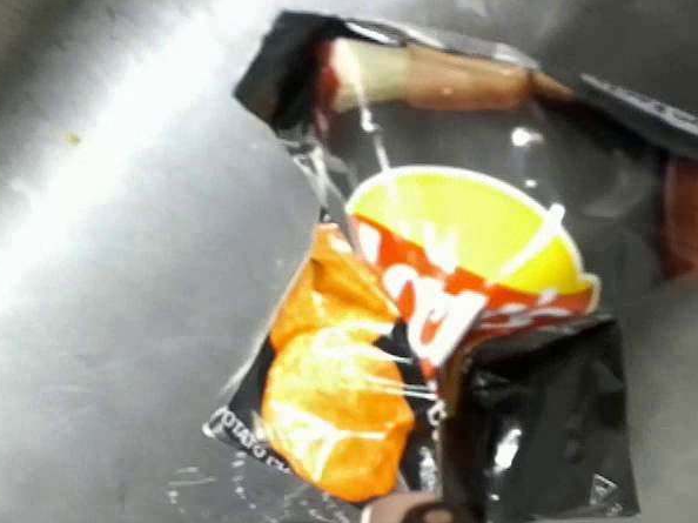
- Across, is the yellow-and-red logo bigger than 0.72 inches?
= Yes.
